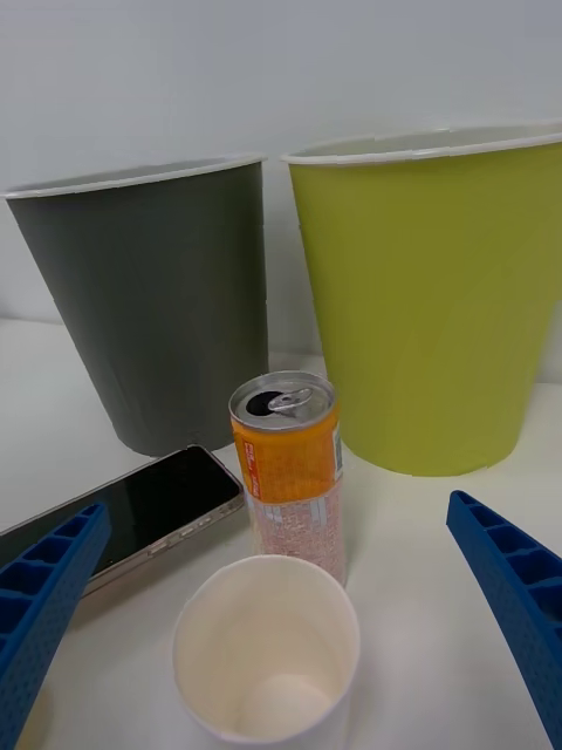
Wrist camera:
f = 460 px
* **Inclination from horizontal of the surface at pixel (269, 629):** 88 degrees
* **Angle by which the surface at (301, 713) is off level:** 1 degree
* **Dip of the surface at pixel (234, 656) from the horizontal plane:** 86 degrees
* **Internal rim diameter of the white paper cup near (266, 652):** 0.064 metres
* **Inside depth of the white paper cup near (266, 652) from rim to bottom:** 0.078 metres
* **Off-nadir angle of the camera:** 61 degrees
